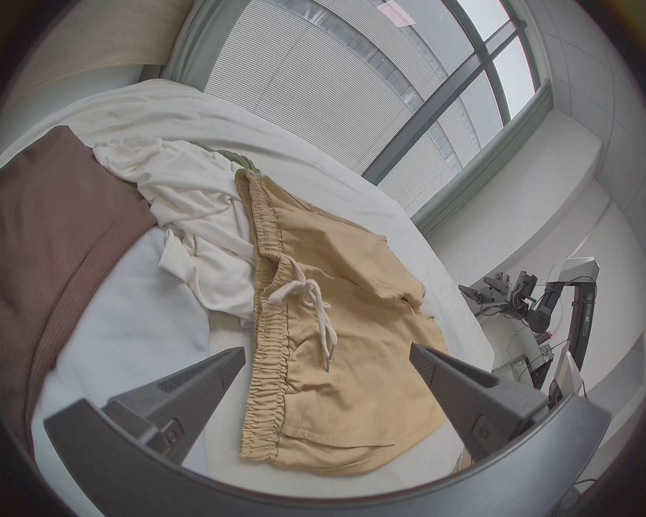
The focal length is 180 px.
Distance (the spot at (215, 235), the spot at (386, 162)) (centimetres): 146.2
closer: the spot at (215, 235) or the spot at (233, 162): spot at (215, 235)
Distance (the spot at (233, 162), the spot at (443, 189)) (centimetres): 188.2
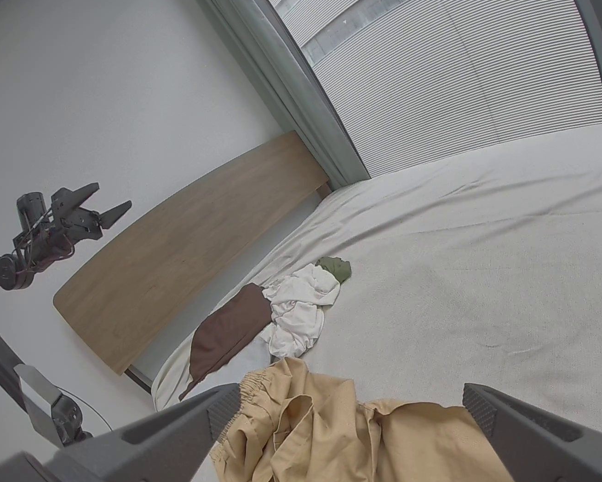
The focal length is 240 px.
Distance (the spot at (514, 153), the spot at (496, 439)) (centimetres): 94.5
closer: the spot at (496, 439) or the spot at (231, 449): spot at (496, 439)
Distance (the spot at (158, 306), the spot at (504, 357)) (centimetres): 109.2
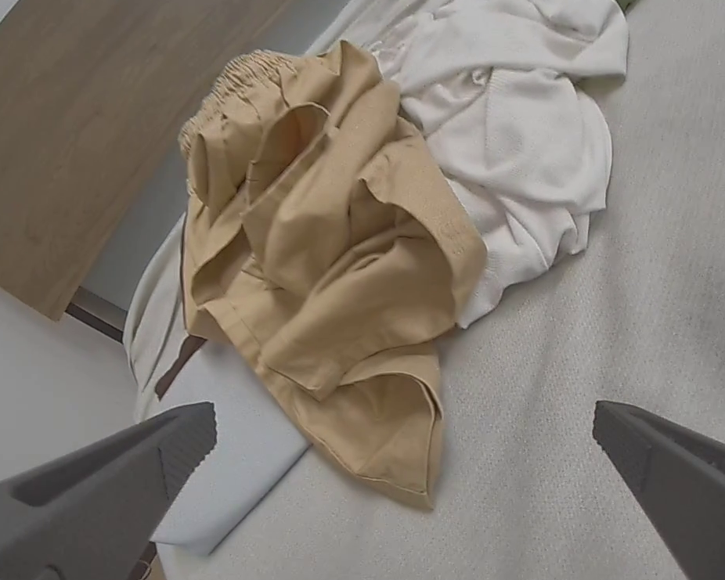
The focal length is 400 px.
Distance (the spot at (301, 174), the spot at (384, 243)) (centimetres): 6.9
closer: the spot at (384, 243) or the spot at (219, 486): spot at (384, 243)
Distance (the spot at (504, 368), the spot at (72, 5)) (centimetres): 83.7
